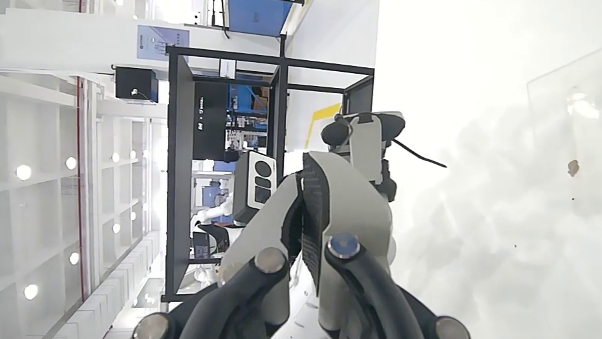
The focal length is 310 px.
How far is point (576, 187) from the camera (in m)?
0.256
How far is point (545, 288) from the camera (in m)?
0.278
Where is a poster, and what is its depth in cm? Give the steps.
Pixel: (154, 39)
Endpoints: (160, 60), (164, 27)
Apparent size = sqrt((164 - 160)^2 + (60 - 27)^2) = 33 px
Physical size ≈ 43.3 cm
Distance = focal length * physical size / apparent size = 310 * 43.3 / 33 = 406.8 cm
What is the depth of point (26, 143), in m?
3.272
